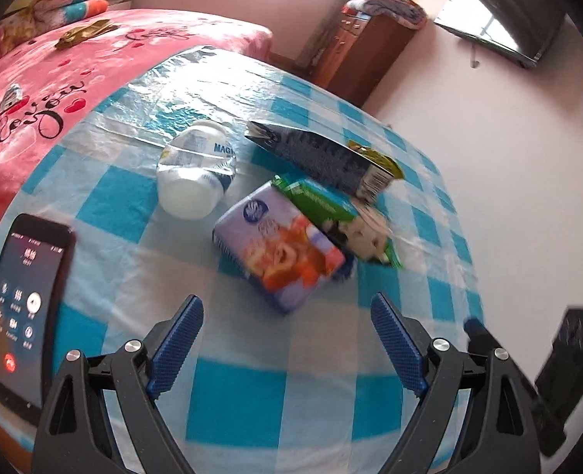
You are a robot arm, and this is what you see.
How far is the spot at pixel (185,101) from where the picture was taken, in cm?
21.7 centimetres
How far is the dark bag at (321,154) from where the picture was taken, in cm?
18.2 centimetres
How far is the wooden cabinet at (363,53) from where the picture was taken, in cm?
114.3 centimetres
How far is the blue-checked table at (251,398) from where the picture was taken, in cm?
11.6 centimetres
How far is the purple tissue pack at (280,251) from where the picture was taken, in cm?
14.2 centimetres
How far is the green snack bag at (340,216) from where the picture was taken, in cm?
16.1 centimetres
